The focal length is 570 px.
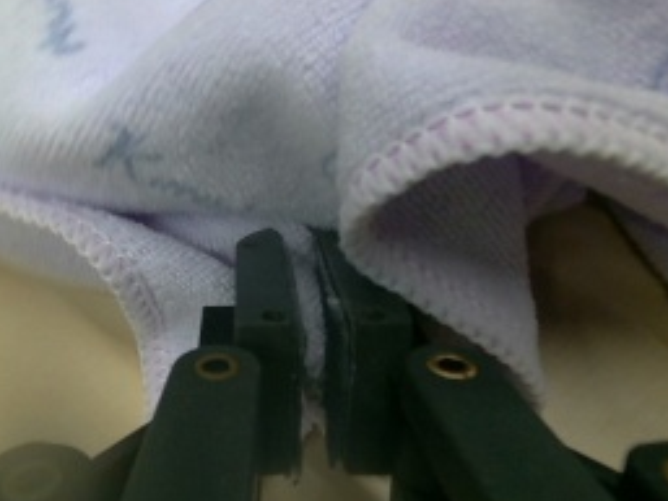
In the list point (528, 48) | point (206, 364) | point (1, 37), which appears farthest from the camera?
point (1, 37)

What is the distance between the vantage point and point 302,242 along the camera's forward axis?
0.100 m

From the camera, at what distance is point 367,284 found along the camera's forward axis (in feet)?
0.282

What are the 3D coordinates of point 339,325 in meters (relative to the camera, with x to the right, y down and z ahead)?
(0.000, 0.011, 0.081)

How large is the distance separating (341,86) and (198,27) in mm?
29

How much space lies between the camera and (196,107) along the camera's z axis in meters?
0.090

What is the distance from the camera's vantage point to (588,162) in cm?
7.6

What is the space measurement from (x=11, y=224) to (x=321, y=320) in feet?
0.216

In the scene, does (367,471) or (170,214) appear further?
(170,214)

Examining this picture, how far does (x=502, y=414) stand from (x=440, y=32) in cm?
5.4

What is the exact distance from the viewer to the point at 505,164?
0.090 m

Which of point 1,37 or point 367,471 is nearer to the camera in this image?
point 367,471

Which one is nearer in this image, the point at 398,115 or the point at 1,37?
the point at 398,115

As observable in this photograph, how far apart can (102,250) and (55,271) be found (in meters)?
0.037

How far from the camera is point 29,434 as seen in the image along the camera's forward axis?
0.118 metres

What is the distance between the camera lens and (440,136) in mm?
71

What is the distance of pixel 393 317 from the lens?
0.254ft

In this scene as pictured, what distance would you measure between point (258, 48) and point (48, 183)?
0.048 metres

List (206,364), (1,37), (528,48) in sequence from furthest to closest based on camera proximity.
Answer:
(1,37) > (528,48) > (206,364)

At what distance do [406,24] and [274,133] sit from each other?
26 millimetres

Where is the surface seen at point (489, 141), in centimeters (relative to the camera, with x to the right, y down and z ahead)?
(1.8, -1.3, 7.0)

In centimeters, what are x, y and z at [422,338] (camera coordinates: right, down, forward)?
(1.2, 1.3, 8.5)

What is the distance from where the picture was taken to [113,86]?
9.3 centimetres
